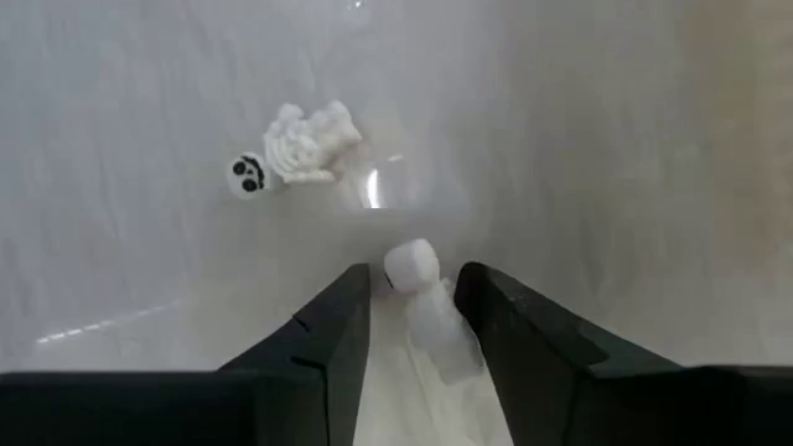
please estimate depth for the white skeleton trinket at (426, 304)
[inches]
3.9
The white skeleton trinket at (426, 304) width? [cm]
1.2
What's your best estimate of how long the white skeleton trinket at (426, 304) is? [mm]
36
